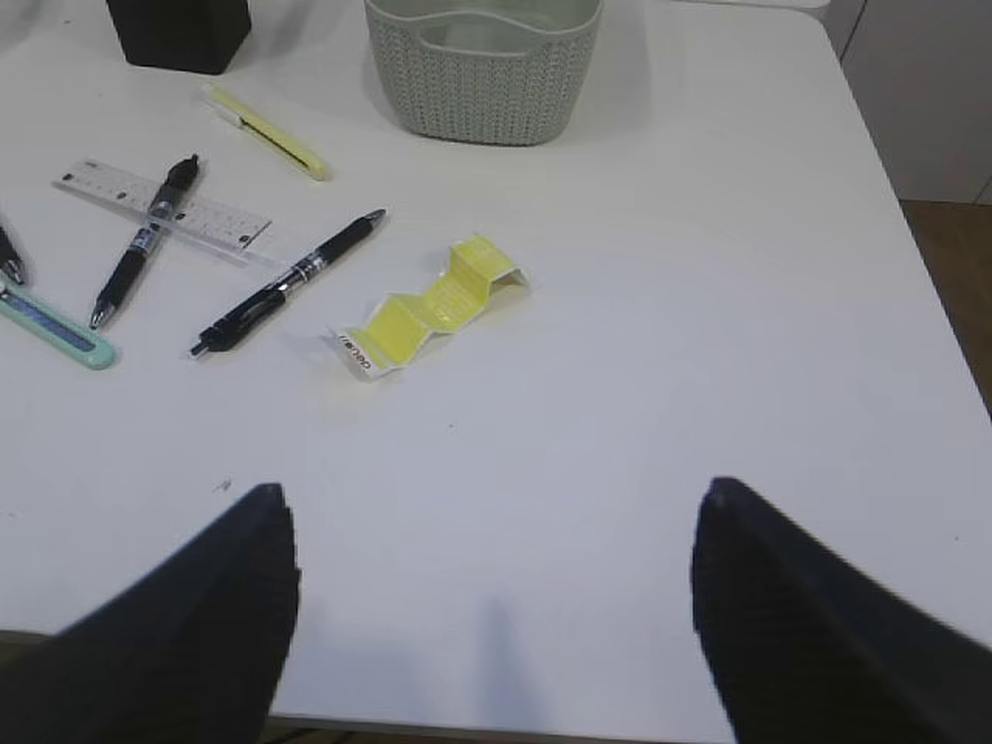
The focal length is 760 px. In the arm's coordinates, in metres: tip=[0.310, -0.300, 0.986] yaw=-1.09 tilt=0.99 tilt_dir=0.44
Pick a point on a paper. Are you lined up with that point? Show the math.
Paper: at (400, 327)
Going straight down, the gripper lands at: (455, 702)
Error right in the image ≈ -0.032 m
Error up in the image ≈ 0.189 m
Image right, in the arm's axes = (cos(yaw), sin(yaw)) = (cos(-1.09), sin(-1.09)) = (0.462, -0.887)
Image up, in the arm's axes = (-sin(yaw), cos(yaw)) = (0.887, 0.462)
Move = error right × image right + error up × image up = -0.032 × (0.462, -0.887) + 0.189 × (0.887, 0.462) = (0.153, 0.116) m
Target = tip + move = (0.310, -0.300) + (0.153, 0.116) = (0.463, -0.184) m
Distance to move = √(0.153² + 0.116²) = 0.192 m
Lined up (within 0.02 m)? 0.192 ≥ 0.02, so no
